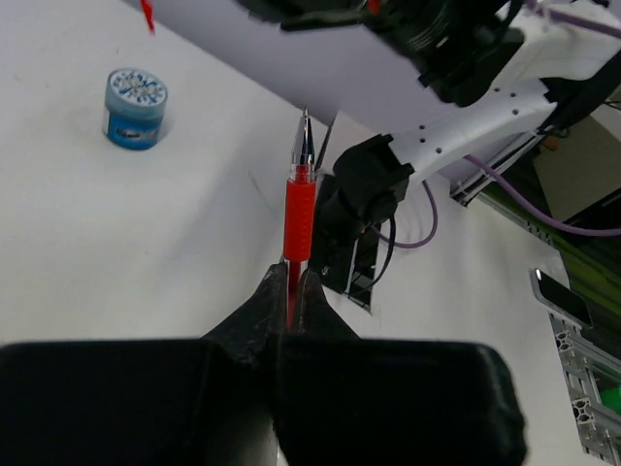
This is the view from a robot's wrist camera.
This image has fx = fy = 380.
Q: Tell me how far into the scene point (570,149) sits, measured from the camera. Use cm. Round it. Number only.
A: 316
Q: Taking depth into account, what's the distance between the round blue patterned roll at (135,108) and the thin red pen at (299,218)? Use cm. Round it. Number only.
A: 36
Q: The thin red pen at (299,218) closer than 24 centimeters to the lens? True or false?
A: true
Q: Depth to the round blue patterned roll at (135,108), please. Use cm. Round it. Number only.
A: 41
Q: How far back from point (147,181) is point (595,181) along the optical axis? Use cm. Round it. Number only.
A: 237
